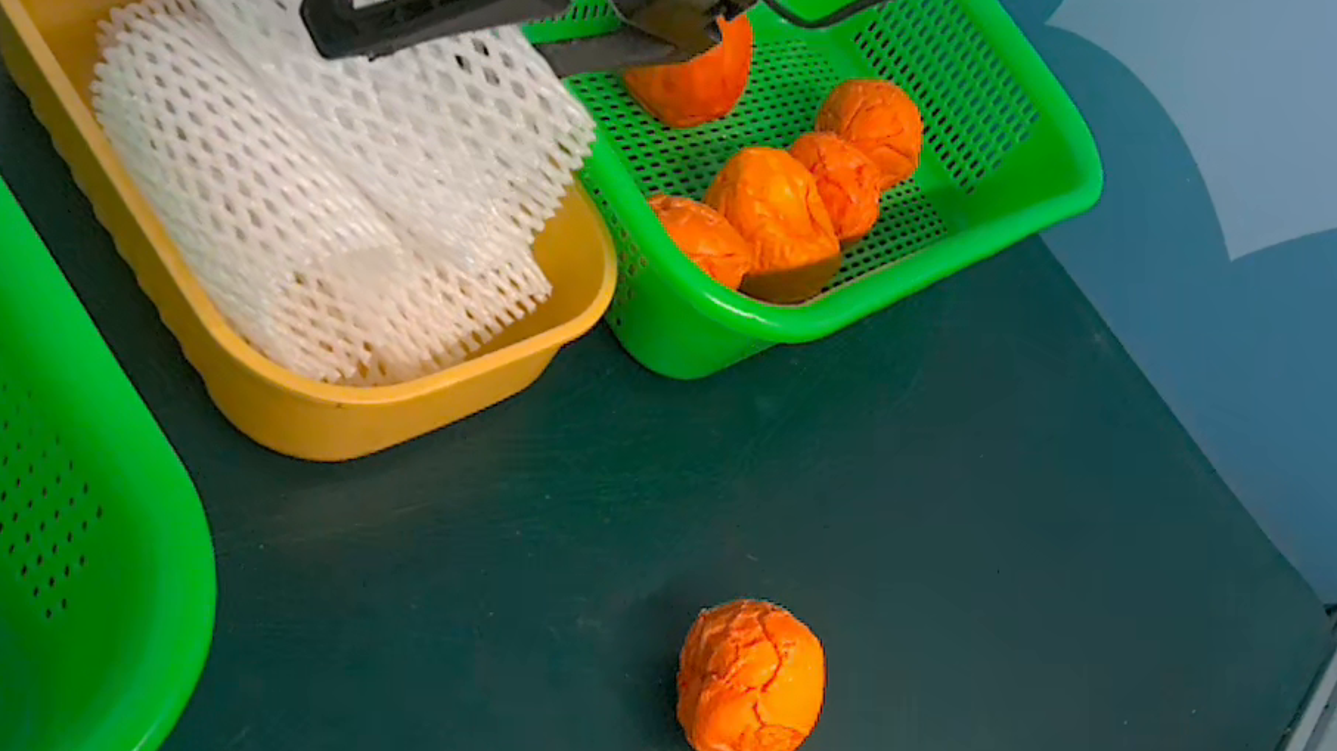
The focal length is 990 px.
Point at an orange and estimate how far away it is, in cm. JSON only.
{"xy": [756, 667], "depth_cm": 37.9}
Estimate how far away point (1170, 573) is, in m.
0.610
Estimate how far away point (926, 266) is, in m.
0.466
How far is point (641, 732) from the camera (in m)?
0.387
